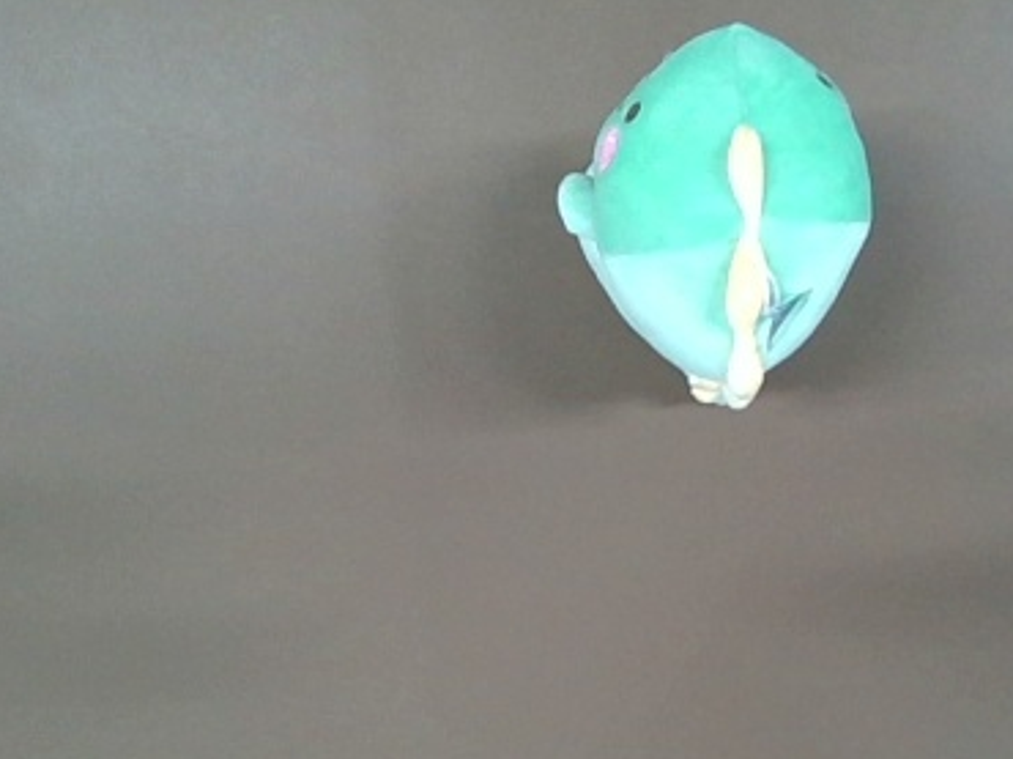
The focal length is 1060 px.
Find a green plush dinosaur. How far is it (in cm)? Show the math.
Pixel: (715, 212)
Opposite edges: (625, 319), (834, 87)
Span in pixels = sqrt((834 - 625)^2 + (319 - 87)^2) = 312 px
Physical span ≈ 11.1 cm
Distance = focal length * physical span / span in pixels = 1060 * 11.1 / 312 = 37.7 cm
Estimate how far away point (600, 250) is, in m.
0.402
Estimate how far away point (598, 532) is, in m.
0.577
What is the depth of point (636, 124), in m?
0.375
